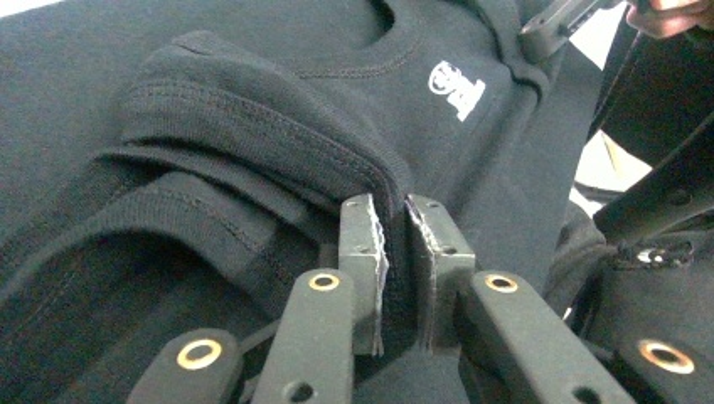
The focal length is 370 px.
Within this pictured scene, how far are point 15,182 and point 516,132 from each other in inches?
7.39

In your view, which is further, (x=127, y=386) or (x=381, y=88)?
(x=381, y=88)

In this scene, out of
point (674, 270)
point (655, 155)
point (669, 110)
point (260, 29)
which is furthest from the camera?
point (655, 155)

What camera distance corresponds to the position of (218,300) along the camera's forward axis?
9.0 cm

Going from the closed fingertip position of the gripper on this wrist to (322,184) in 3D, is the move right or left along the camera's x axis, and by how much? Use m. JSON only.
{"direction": "left", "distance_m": 0.018}

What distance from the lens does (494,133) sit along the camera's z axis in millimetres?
167

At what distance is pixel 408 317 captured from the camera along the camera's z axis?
8.8 cm

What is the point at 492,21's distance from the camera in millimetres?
187

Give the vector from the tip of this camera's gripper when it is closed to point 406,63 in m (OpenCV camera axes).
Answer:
(0.010, -0.062, 0.030)

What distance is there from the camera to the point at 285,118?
8.7cm

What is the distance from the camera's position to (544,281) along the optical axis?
165 millimetres

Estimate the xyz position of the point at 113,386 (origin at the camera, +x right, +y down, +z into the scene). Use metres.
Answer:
(-0.050, 0.038, 0.075)

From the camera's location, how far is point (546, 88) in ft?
0.663

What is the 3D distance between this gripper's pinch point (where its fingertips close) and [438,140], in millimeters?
42

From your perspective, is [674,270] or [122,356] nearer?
[122,356]

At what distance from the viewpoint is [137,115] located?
0.084 meters

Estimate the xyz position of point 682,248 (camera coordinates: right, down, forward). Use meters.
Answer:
(0.211, 0.030, 0.235)

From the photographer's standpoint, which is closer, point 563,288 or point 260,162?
point 260,162

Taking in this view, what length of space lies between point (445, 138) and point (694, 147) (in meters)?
0.381

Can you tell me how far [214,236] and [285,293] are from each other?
2.1cm

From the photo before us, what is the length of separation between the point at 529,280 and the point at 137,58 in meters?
0.179

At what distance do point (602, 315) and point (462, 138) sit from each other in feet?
0.498

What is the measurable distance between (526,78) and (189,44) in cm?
16.4

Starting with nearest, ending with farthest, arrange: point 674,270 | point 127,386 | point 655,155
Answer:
point 127,386 < point 674,270 < point 655,155

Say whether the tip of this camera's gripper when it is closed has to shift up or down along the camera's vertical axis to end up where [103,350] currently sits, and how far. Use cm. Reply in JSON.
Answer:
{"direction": "down", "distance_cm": 2.4}

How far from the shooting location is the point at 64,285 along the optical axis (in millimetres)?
75

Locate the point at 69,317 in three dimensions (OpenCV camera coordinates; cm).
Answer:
(-6.0, 2.4, 7.6)
